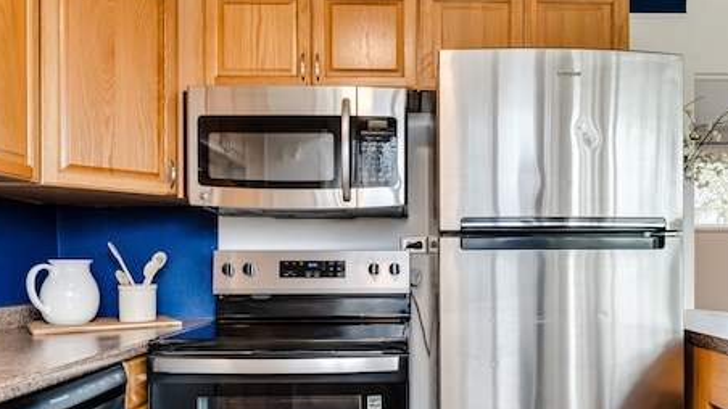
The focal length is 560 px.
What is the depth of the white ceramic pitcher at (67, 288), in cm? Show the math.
Endpoints: (26, 292), (100, 292)
Actual size ≈ 25.1 cm
Size in the image = 100 − 26 = 74 px
Distance from the camera = focal length × actual size / size in the image = 560 × 25.1 / 74 = 189.9 cm
